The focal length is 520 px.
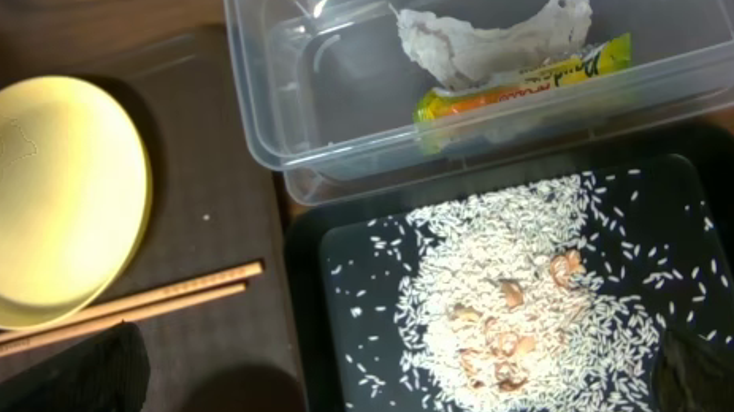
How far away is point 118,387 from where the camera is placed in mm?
90

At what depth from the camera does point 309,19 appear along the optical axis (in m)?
0.35

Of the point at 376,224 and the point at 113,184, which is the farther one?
the point at 113,184

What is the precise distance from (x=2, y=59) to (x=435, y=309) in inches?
16.20

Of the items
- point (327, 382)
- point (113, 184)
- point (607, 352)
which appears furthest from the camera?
point (113, 184)

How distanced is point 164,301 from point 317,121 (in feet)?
0.55

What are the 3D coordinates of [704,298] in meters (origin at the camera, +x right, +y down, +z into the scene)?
(0.200, 0.055, 0.295)

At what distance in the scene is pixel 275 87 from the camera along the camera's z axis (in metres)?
0.30

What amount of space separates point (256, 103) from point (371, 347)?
0.558ft

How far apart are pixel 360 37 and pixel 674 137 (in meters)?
0.21

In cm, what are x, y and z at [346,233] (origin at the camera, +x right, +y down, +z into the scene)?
(-1.3, 1.8, 35.0)

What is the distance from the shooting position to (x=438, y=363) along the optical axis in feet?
1.06

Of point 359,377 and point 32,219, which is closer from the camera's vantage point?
point 359,377

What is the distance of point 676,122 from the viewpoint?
282mm

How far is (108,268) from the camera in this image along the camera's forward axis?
1.257 feet

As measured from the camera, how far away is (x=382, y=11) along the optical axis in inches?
14.07

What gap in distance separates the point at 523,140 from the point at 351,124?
0.384 feet

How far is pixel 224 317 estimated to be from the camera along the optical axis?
0.36 meters

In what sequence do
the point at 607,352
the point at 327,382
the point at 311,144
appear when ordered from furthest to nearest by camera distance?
the point at 311,144 > the point at 327,382 > the point at 607,352

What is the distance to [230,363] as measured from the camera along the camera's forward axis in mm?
355

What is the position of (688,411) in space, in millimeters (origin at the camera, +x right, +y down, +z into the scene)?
(53, 34, 83)

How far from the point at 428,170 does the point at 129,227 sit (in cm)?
22.2

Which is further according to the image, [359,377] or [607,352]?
[359,377]
